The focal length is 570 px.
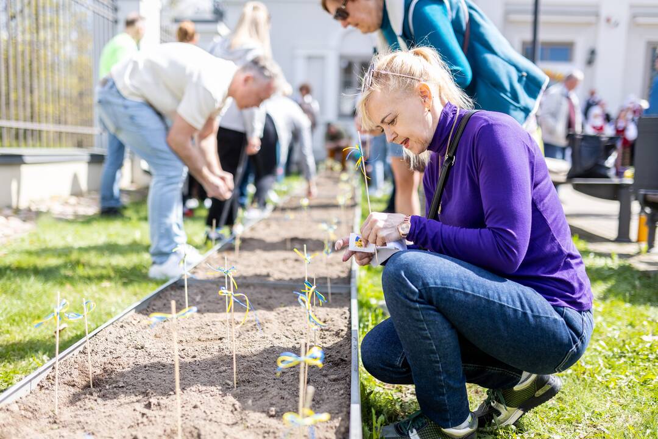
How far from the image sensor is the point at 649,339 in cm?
280

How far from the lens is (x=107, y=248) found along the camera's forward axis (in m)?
4.54

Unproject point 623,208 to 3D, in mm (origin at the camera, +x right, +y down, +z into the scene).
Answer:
(2796, -101, 5445)

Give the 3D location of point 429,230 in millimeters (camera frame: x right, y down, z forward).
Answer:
(317, 34, 1815)

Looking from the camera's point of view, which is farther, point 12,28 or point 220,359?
point 12,28

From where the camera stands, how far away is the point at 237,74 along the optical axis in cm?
371

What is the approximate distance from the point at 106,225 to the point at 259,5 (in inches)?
98.3

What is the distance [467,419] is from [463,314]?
1.18 ft

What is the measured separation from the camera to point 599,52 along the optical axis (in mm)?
15148

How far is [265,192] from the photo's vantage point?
5.89m

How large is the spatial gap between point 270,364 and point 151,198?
5.99 feet

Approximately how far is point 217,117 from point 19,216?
2972 millimetres

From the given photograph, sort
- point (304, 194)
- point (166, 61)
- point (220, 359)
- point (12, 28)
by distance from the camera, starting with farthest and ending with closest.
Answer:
point (304, 194) > point (12, 28) > point (166, 61) > point (220, 359)

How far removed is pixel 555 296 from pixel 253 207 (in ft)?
15.6

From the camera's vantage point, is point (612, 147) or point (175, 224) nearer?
point (175, 224)

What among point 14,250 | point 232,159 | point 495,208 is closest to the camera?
point 495,208

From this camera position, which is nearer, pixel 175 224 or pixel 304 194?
pixel 175 224

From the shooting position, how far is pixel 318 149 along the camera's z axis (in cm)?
1534

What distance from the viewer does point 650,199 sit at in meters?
4.45

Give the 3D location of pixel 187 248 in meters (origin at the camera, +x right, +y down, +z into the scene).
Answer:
(-0.88, 0.18, 3.55)

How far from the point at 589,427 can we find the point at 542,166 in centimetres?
101

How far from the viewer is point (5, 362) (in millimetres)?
2398

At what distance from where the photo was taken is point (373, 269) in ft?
13.5
